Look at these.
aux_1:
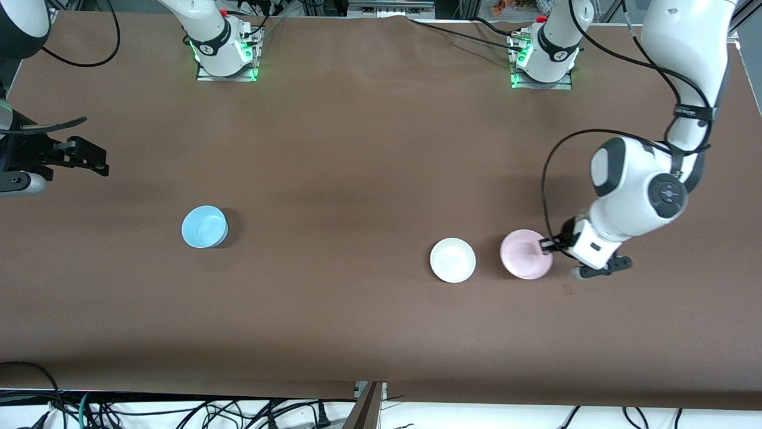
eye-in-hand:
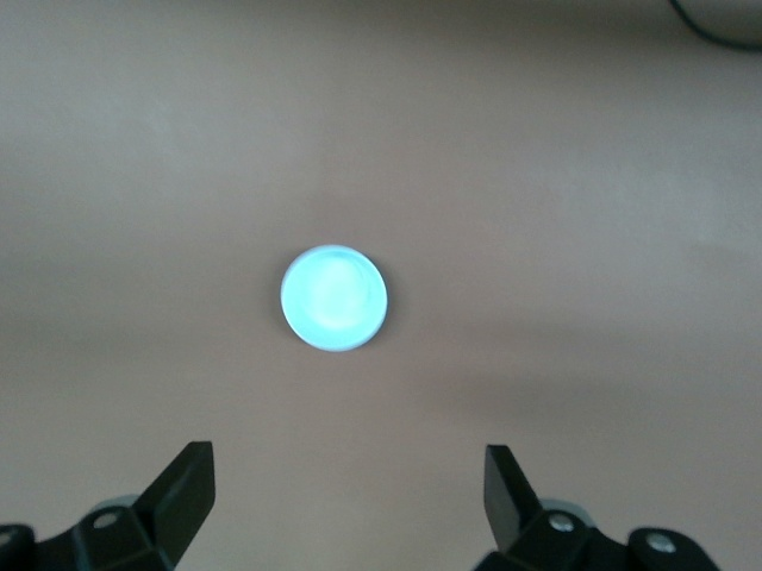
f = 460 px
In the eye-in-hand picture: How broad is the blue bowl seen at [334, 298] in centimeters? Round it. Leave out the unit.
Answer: 12
